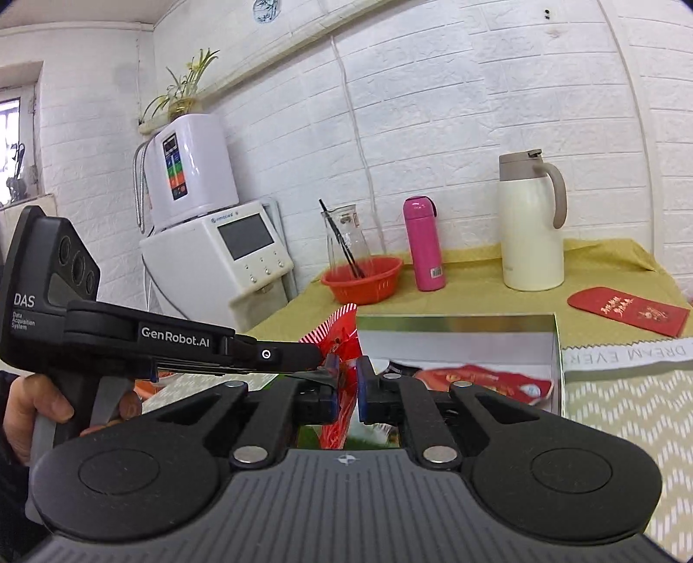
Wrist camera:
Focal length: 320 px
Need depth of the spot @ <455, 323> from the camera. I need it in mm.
373 millimetres.
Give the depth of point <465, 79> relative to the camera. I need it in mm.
565 millimetres.
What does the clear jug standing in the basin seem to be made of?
It seems to be made of clear glass or plastic.
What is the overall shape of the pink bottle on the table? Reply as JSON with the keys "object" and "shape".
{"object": "pink bottle", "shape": "cylindrical"}
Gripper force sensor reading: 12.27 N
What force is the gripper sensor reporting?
The gripper sensor is reporting a force of 12.27 N.
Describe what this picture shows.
A black gripper holds a red packet over an open bin on a cloth-covered table, with bottles, a jug and a white appliance in front of a white brick wall.
